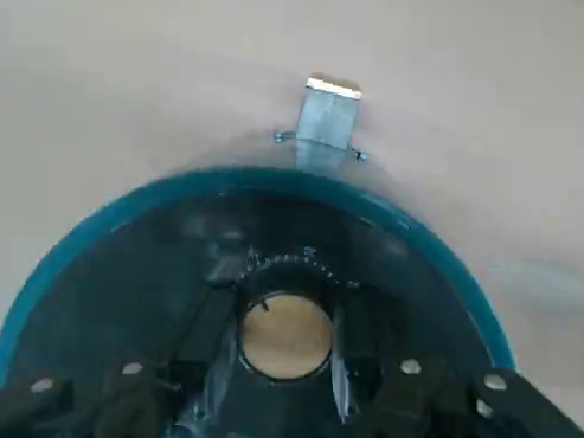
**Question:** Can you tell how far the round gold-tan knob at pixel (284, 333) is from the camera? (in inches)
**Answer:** 6.0 inches.

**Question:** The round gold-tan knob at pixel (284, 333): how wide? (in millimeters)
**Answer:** 31 millimeters.

